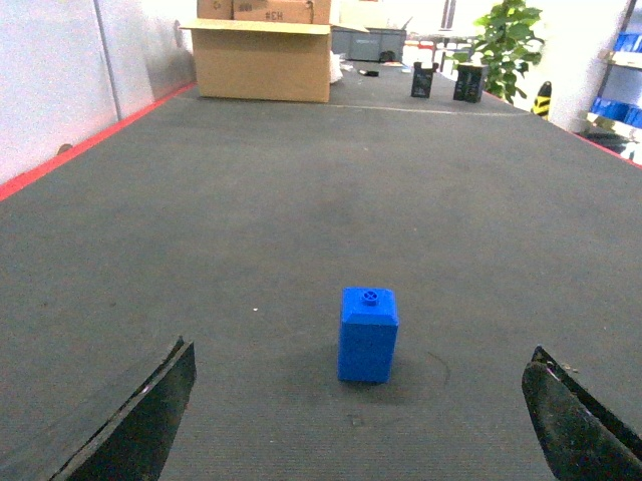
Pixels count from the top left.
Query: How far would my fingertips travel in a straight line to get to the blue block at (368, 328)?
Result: 0.221 metres.
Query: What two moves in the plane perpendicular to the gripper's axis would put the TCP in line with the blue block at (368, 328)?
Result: 0.023 metres right and 0.144 metres down.
